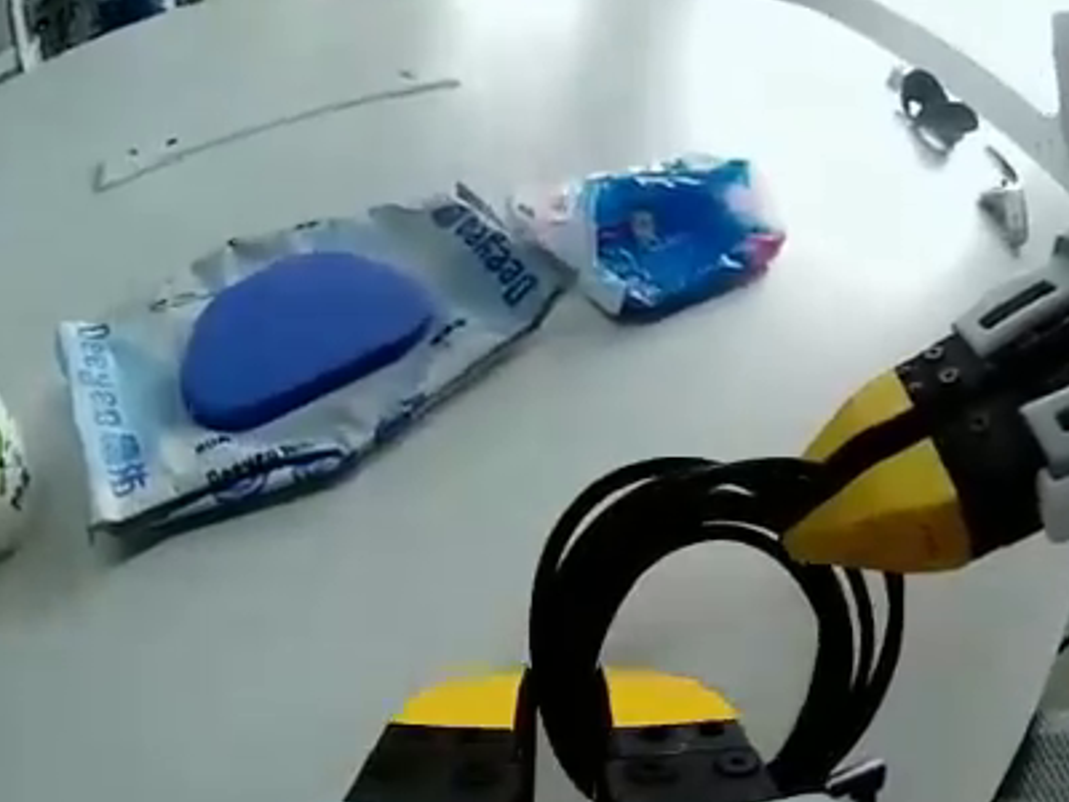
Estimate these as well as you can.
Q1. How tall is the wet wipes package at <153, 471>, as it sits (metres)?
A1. about 0.025 meters

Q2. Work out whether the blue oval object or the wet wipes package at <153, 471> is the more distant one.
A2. the blue oval object

